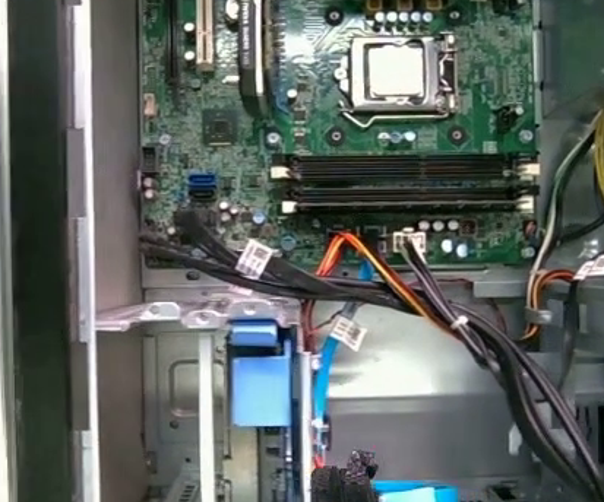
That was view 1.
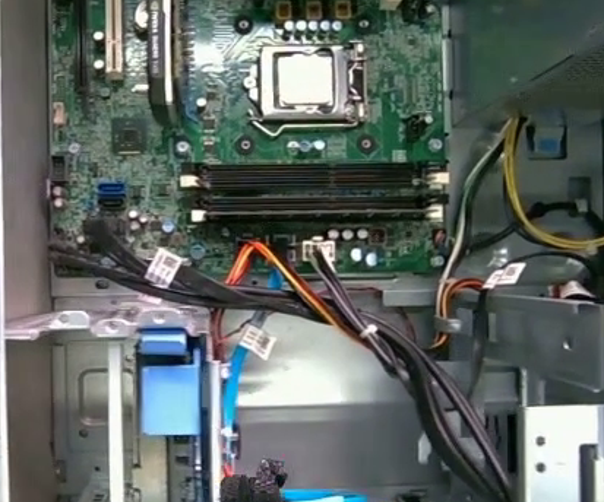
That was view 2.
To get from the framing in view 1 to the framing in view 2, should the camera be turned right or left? right
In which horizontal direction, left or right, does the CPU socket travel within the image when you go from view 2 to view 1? right
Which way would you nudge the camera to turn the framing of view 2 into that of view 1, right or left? left
